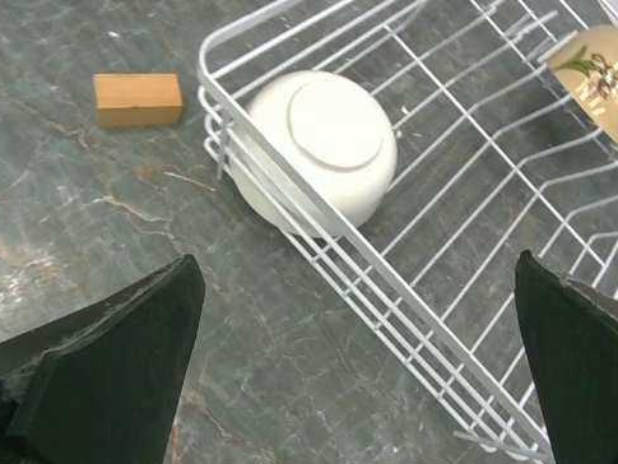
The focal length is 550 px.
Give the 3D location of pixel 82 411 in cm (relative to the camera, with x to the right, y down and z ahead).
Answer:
(-3.5, 2.8, 9.1)

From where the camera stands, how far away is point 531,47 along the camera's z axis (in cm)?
53.6

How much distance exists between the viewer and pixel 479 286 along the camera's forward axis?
16.40 inches

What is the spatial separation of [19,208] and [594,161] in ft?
1.579

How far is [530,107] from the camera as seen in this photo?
1.659ft

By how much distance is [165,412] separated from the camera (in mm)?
127

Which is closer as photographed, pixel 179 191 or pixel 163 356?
pixel 163 356

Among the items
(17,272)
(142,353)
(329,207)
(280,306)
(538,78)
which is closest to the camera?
(142,353)

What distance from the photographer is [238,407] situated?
333 millimetres

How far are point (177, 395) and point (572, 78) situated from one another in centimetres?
39.7

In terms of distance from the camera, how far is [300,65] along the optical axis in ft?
1.412

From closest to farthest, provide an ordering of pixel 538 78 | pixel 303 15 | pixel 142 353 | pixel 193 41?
1. pixel 142 353
2. pixel 193 41
3. pixel 303 15
4. pixel 538 78

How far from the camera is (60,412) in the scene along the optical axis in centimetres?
8.5

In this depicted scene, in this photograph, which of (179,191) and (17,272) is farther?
(179,191)

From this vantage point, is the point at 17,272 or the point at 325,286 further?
the point at 325,286

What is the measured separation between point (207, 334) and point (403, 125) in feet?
0.750

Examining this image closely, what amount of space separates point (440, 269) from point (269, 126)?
176mm

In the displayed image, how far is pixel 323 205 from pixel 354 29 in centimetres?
25.4

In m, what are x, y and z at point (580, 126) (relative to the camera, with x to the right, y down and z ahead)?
(0.270, -0.104, 0.518)

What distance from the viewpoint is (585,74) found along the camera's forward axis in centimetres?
40.4

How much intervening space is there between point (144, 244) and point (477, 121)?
300mm

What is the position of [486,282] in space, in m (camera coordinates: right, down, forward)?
(0.139, 0.039, 0.420)

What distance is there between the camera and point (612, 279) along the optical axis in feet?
1.532
